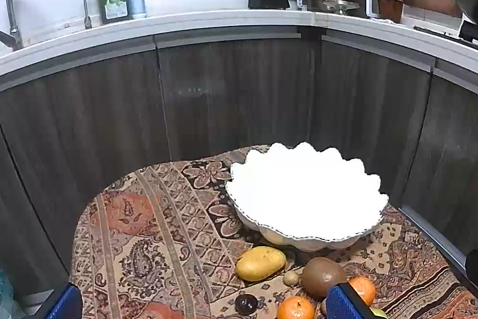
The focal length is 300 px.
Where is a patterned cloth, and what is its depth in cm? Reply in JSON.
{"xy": [131, 259], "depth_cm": 45.9}
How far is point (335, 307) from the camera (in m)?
0.101
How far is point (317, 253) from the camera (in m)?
0.443
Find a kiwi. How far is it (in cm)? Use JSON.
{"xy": [323, 276], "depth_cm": 35.4}
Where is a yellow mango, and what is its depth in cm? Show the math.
Pixel: (261, 263)
Edge pixels: (253, 247), (266, 279)
Span in pixels = √((266 − 253)² + (279 − 247)²) = 35 px
True span ≈ 5.0 cm
Distance = focal length × true span ÷ span in pixels = 300 × 5.0 ÷ 35 = 42.9 cm
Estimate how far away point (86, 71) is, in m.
0.571
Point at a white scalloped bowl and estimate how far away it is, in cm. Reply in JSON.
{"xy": [306, 201], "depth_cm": 54.1}
